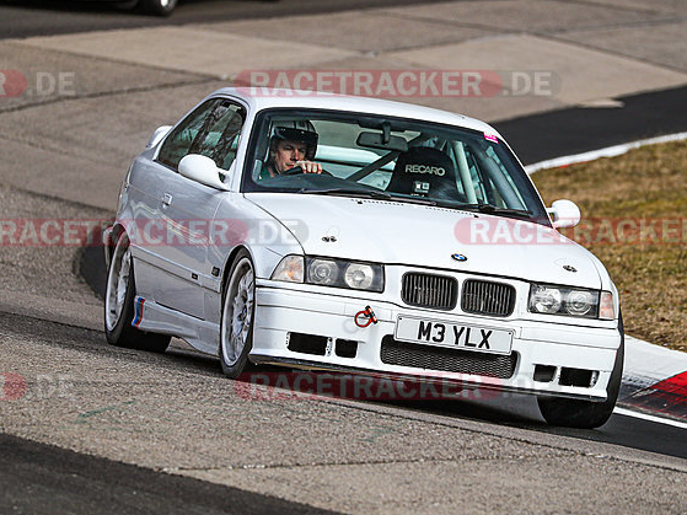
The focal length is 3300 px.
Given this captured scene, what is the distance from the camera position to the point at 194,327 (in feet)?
57.7

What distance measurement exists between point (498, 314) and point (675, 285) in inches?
380

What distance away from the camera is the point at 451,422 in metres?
15.1

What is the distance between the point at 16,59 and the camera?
38.4m

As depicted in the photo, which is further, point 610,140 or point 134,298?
point 610,140

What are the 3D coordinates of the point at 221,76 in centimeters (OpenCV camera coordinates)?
(-146, -217, 3956)

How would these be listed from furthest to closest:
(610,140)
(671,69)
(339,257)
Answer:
1. (671,69)
2. (610,140)
3. (339,257)

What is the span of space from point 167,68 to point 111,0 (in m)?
5.05

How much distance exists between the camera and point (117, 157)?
109ft

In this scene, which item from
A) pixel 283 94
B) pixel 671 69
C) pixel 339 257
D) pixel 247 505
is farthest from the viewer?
pixel 671 69

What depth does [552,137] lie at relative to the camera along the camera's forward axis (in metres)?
38.8

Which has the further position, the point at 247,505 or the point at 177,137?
the point at 177,137

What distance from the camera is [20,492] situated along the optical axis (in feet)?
38.1

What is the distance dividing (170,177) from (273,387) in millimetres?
3445

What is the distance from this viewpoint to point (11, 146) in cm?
3258

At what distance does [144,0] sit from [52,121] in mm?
10400

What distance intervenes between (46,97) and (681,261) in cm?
1135

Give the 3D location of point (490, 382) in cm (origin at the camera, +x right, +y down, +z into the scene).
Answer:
(71, 60, 1576)

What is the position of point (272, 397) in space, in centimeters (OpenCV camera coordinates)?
(-32, 63, 1485)

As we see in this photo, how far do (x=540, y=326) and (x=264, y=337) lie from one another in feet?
4.51

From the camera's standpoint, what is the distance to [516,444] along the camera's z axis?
14294 mm

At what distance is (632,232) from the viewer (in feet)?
96.4

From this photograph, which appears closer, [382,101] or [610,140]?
[382,101]
